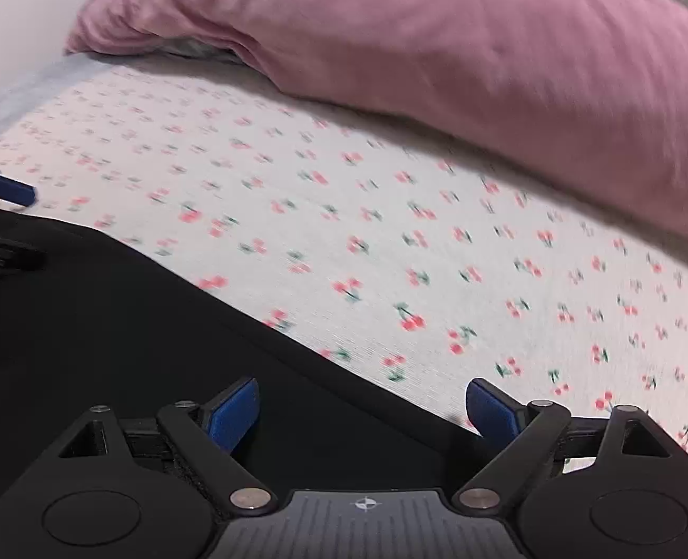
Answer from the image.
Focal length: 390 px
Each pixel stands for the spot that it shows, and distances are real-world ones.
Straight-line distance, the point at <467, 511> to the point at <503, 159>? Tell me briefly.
Straight line: 31 cm.
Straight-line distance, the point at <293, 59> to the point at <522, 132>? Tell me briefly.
Straight line: 21 cm.
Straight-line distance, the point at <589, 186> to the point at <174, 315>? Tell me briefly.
Straight line: 30 cm.
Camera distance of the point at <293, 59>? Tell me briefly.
Close to 32 cm.
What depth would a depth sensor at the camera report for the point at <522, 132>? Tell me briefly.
Maybe 25 cm.
